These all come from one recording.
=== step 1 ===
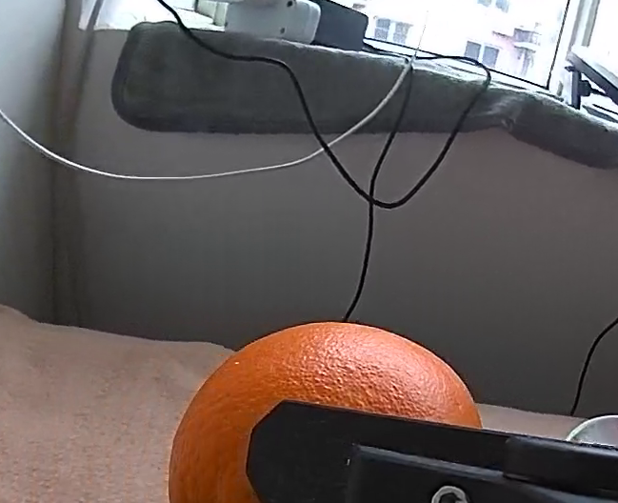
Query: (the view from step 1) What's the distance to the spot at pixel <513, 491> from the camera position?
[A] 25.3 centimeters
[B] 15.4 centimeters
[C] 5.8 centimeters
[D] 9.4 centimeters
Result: C
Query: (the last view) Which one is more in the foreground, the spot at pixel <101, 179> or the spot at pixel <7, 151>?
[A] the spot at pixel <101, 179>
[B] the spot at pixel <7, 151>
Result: B
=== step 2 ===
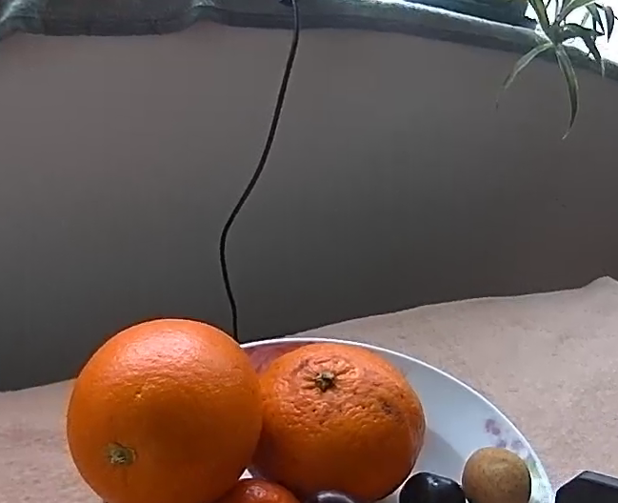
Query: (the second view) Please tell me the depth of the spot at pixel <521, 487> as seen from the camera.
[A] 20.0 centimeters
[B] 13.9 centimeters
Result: A
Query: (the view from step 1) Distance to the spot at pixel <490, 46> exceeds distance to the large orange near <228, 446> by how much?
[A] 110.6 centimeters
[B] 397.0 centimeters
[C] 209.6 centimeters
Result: A
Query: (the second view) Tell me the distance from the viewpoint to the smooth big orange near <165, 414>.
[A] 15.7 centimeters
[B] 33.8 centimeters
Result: A
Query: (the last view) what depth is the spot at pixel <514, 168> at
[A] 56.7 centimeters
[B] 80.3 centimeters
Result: A
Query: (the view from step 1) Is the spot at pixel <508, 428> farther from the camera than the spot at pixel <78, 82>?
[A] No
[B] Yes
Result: A
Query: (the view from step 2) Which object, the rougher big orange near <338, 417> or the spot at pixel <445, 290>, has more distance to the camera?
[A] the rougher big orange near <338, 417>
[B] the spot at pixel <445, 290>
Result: B
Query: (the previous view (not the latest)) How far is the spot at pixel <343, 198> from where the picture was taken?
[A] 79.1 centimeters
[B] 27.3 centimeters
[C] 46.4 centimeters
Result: C
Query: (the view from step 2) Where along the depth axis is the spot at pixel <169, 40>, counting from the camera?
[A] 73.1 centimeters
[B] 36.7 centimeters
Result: B
